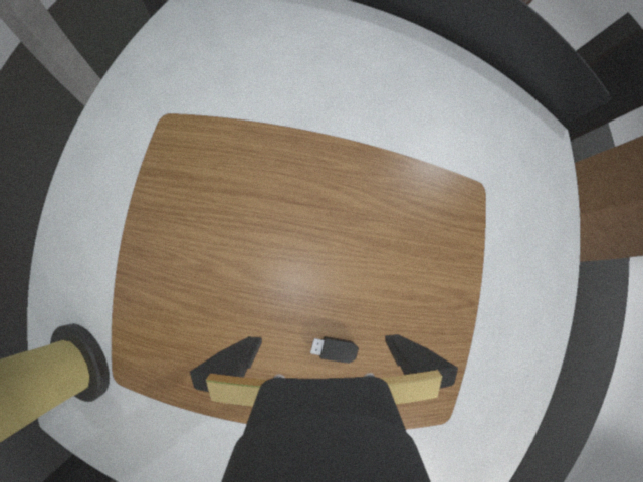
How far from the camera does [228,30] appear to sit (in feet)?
0.798

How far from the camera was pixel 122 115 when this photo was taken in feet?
0.695

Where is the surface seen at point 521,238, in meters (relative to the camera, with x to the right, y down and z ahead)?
(0.273, -0.003, 0.272)

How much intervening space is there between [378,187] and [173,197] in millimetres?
201

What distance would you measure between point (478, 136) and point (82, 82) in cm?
166.9

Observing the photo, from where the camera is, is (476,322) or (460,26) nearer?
(476,322)

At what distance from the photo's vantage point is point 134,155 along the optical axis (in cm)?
21.1

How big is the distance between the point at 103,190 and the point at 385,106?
1.082 feet

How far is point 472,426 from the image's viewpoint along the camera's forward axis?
0.234m

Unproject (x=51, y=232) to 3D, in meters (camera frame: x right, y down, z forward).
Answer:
(-0.327, -0.010, 0.184)

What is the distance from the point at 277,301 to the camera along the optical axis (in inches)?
8.63

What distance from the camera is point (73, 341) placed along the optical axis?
0.161m

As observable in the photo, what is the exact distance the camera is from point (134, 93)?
216mm

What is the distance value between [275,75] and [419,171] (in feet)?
0.635

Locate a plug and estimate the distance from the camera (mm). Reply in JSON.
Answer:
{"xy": [335, 349], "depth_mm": 212}

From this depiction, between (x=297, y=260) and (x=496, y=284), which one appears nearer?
(x=297, y=260)

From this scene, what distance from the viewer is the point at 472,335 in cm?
24.5

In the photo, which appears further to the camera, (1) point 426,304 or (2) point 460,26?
(2) point 460,26
